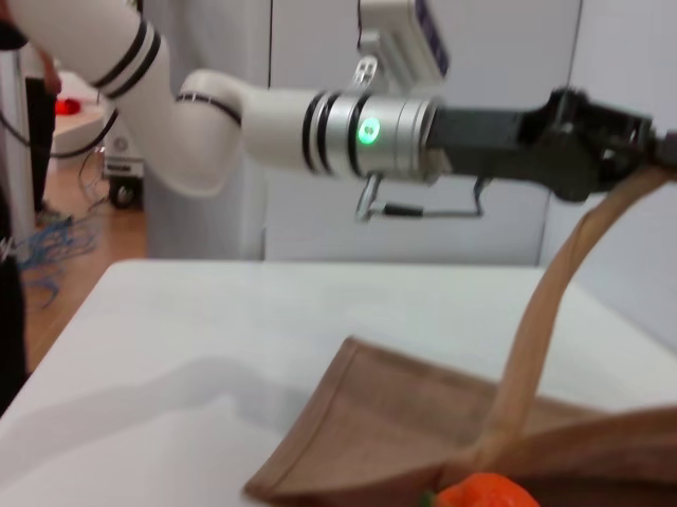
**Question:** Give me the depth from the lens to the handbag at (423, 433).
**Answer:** 48.1 centimeters.

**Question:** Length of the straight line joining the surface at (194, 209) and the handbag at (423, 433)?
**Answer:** 64.3 centimeters.

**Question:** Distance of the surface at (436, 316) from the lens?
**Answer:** 71.3 centimeters.

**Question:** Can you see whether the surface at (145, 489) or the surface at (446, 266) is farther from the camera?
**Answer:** The surface at (446, 266).

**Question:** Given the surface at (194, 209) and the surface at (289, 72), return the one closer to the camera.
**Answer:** The surface at (289, 72).

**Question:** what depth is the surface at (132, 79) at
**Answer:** 43.6 centimeters.

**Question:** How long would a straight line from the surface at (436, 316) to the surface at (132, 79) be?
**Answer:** 41.4 centimeters.

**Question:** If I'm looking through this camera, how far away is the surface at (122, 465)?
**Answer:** 43.9 centimeters.

